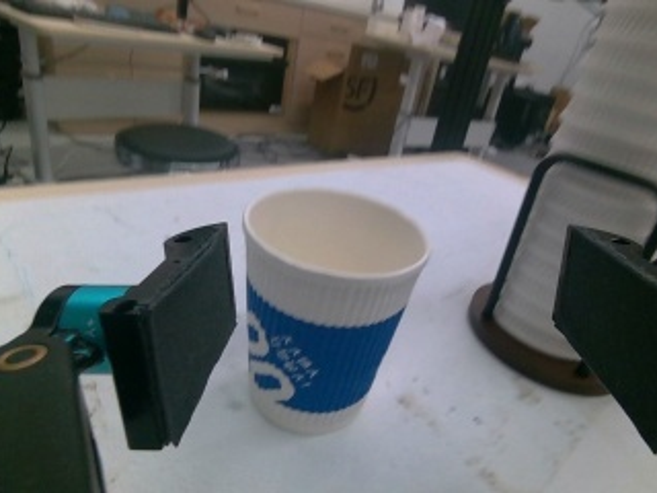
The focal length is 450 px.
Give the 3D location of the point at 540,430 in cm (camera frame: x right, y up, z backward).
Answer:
(11.1, -9.6, -22.4)

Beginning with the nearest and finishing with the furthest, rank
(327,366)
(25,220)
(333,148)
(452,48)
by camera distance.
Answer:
1. (327,366)
2. (25,220)
3. (452,48)
4. (333,148)

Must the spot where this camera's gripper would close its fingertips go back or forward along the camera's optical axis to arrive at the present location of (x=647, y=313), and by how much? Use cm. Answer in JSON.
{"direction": "back", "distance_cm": 4.1}

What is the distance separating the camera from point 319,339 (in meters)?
0.165

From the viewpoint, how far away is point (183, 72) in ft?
6.142

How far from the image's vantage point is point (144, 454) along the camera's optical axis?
7.19 inches

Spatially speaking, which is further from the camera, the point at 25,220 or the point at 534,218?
the point at 25,220

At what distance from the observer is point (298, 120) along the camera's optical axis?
2.972m

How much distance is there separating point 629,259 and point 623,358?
0.060 ft

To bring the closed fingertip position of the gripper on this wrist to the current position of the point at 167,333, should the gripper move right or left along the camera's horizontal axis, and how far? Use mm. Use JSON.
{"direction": "left", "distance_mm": 42}

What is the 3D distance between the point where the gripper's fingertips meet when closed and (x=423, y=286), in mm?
229

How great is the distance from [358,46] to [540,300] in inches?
97.49

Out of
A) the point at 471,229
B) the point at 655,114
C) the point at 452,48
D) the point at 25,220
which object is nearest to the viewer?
the point at 655,114

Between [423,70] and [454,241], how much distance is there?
6.654 ft

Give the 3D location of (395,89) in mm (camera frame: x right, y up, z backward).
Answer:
(408, 952, -2682)

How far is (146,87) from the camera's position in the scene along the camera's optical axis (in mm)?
1791

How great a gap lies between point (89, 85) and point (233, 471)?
180.7 centimetres

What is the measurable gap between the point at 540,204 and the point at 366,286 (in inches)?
5.91

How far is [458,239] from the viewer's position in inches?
16.62

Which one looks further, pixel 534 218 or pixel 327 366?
pixel 534 218

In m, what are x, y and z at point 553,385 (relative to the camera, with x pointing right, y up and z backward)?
(0.131, -0.081, -0.251)

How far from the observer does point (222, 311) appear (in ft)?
0.313

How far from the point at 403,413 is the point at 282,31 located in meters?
2.794

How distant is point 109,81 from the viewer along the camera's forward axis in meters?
1.687

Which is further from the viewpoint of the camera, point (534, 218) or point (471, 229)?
point (471, 229)

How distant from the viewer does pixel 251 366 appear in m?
0.200

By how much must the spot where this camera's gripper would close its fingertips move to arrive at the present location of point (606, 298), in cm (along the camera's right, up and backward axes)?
(3.8, -0.3, 2.9)
